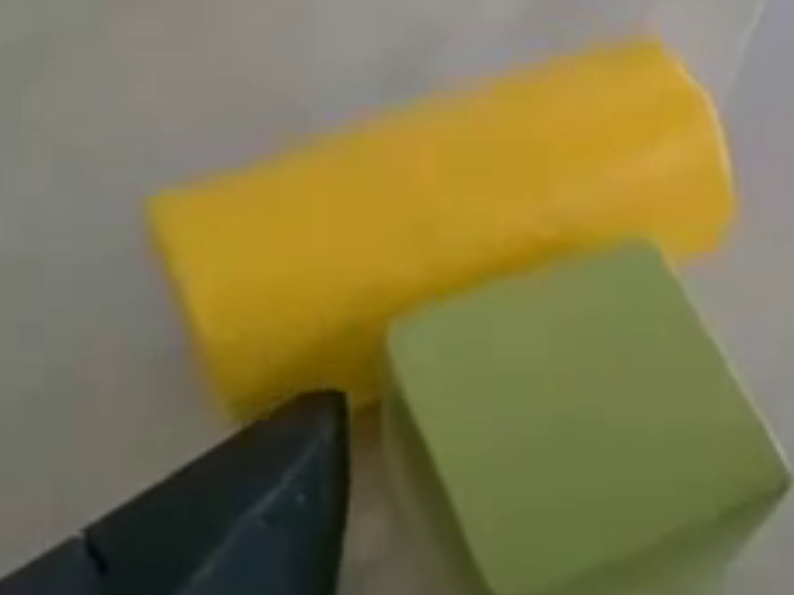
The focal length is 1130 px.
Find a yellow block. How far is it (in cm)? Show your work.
Location: (554, 162)
Edge pixels: (190, 324), (717, 137)
Span in the image = sqrt((717 - 190)**2 + (324 - 137)**2) = 559 px
Real span ~ 5.9 cm
Depth = focal length * real span / span in the image = 1130 * 5.9 / 559 = 11.9 cm
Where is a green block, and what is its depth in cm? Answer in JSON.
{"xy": [592, 474], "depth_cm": 9.8}
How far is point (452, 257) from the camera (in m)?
0.114
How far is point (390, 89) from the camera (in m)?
0.158
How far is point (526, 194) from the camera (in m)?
0.117
